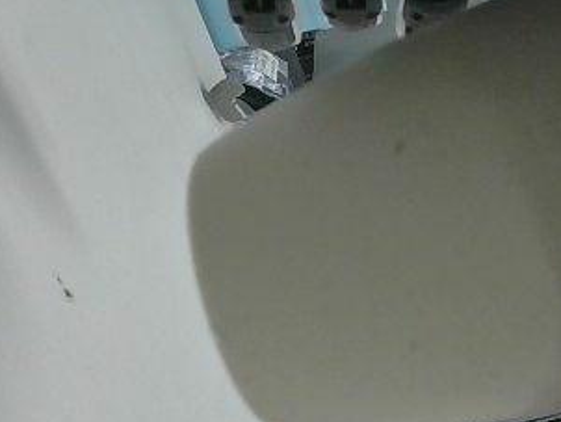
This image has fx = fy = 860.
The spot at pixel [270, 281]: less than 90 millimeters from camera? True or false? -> false
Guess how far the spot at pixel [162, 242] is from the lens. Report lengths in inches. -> 15.9 inches
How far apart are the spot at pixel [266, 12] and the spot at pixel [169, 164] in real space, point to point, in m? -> 0.276 meters
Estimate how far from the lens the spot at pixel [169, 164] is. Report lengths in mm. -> 441 millimeters
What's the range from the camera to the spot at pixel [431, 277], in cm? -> 11.3 centimeters
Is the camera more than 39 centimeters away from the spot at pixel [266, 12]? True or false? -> false
